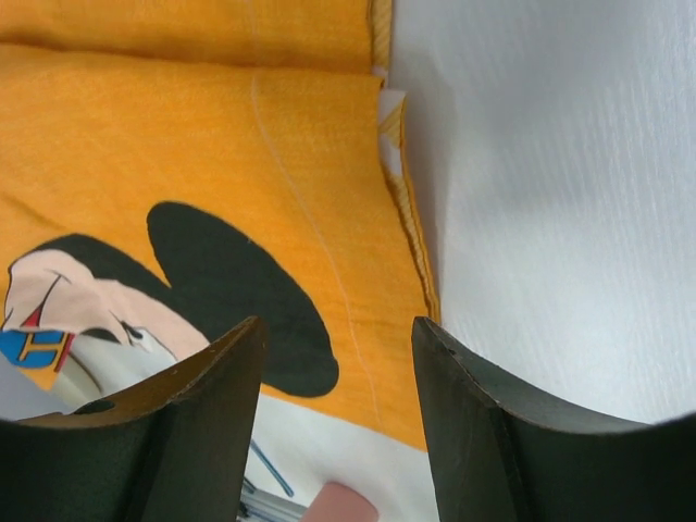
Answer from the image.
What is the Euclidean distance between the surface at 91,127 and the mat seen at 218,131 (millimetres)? 83 millimetres
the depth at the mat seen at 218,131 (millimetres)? 179 millimetres
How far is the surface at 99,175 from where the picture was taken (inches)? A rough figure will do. 10 inches
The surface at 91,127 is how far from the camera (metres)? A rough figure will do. 0.21 metres
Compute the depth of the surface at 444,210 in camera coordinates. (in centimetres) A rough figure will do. 16 centimetres
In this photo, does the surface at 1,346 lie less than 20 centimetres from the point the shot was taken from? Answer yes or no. no
